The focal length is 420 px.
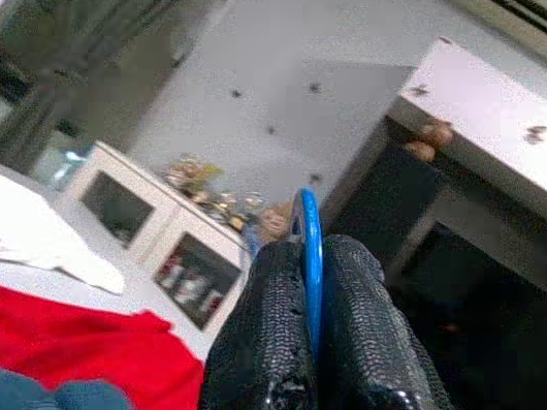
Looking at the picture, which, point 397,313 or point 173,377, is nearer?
point 397,313

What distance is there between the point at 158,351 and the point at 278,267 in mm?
538

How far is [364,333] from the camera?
0.203 feet

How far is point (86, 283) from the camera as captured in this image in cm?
73.7

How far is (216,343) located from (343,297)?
0.073 ft

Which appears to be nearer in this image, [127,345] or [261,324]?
[261,324]

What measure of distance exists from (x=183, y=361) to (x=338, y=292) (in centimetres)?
56.3

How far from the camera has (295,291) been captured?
6.9 cm

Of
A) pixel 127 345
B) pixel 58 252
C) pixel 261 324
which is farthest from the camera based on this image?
pixel 58 252

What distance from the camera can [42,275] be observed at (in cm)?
65.7

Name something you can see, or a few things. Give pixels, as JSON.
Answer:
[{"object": "thin blue plastic hanger hook", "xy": [308, 229]}]

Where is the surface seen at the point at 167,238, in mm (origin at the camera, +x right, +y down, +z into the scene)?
(-349, 109, 1361)

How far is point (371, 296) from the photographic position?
0.07 meters

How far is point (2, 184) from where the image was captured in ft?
2.72

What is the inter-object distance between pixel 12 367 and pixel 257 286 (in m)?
0.41

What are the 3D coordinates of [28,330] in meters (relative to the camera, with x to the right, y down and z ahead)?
(-0.271, 0.139, 0.452)

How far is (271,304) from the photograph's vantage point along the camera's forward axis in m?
0.07

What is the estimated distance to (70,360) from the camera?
0.44 meters
